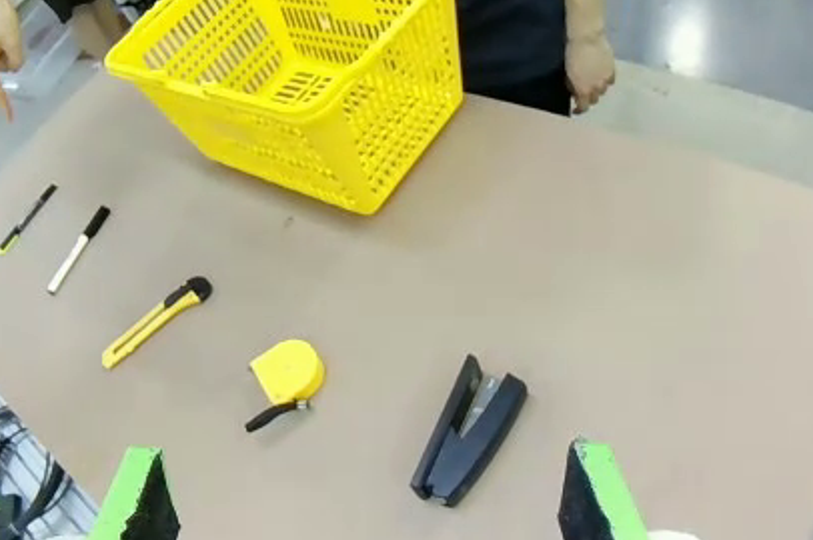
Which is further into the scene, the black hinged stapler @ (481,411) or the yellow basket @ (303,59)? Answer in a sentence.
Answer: Between the black hinged stapler @ (481,411) and the yellow basket @ (303,59), the greater distance from the camera belongs to the yellow basket.
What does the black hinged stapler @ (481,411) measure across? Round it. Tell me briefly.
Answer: For the black hinged stapler @ (481,411), the width is 5cm.
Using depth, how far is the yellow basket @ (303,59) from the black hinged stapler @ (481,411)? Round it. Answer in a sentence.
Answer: Taking depth into account, the yellow basket @ (303,59) and the black hinged stapler @ (481,411) are 57cm apart.
